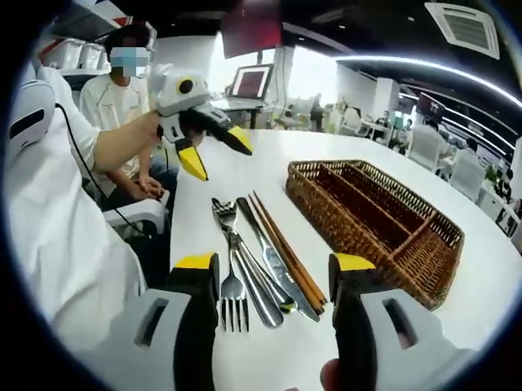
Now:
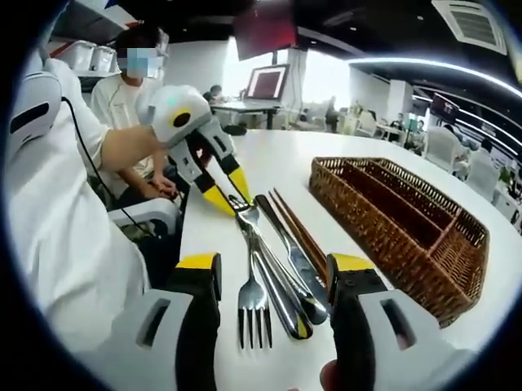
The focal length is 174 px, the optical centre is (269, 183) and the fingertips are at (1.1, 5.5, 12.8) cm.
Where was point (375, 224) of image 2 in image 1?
[343, 226]
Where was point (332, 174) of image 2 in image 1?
[305, 179]
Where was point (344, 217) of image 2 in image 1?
[316, 217]
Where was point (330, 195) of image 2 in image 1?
[305, 197]
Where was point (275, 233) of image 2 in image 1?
[252, 233]
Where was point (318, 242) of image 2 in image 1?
[289, 242]
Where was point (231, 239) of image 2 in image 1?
[214, 238]
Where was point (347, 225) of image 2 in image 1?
[319, 226]
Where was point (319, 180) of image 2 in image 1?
[294, 183]
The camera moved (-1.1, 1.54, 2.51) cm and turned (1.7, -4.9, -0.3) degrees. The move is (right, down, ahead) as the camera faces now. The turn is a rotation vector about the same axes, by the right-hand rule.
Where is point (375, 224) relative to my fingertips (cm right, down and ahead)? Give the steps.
Same point in image 1: (343, 226)
Lens distortion: too large to triangulate
Estimated depth ≈ 16.8 cm
Right of the camera ≈ 12.0 cm
Down from the camera ≈ 4.7 cm
From the fingertips = (right, down, depth) − fingertips = (12.0, 4.7, 16.8) − (1.1, 5.5, 12.8) = (10.9, -0.8, 4.0) cm
Between the fingers? no
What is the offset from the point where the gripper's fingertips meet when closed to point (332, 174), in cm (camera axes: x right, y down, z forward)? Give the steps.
Same point in image 1: (305, 179)
Lens distortion: too large to triangulate
Estimated depth ≈ 24.7 cm
Right of the camera ≈ 9.3 cm
Down from the camera ≈ -1.3 cm
From the fingertips = (right, down, depth) − fingertips = (9.3, -1.3, 24.7) − (1.1, 5.5, 12.8) = (8.2, -6.8, 11.9) cm
Between the fingers? no
